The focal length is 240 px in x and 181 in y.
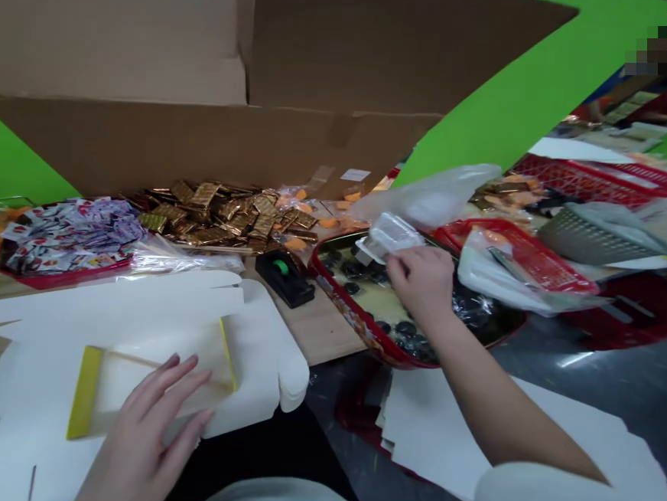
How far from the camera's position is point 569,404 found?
0.638m

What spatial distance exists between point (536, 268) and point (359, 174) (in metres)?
0.561

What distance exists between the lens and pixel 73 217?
416mm

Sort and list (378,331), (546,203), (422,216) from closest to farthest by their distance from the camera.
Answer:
(378,331) → (422,216) → (546,203)

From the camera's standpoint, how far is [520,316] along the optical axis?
0.568 metres

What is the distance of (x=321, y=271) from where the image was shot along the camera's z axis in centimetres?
51.7

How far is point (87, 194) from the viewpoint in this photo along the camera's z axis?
0.496 metres

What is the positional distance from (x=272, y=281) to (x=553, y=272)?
696 mm

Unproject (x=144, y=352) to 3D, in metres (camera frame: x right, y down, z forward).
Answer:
(-0.319, 0.231, 0.354)

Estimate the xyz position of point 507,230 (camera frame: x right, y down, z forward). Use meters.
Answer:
(0.476, -0.078, 0.831)

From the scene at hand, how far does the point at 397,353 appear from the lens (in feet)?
1.387

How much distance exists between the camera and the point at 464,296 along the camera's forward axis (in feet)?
1.915

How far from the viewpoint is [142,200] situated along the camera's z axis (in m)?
0.508

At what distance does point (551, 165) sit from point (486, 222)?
0.564 m

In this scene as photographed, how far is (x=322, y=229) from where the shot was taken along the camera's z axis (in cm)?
66.4

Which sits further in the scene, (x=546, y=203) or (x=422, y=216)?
(x=546, y=203)

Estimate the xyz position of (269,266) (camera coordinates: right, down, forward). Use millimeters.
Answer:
(-134, 44, 485)

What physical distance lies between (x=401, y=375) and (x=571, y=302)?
0.358 metres

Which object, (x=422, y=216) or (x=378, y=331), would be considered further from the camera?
(x=422, y=216)

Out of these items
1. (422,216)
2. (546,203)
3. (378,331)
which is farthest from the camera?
(546,203)

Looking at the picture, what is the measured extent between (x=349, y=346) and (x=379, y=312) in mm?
118

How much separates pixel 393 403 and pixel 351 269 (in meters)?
0.332
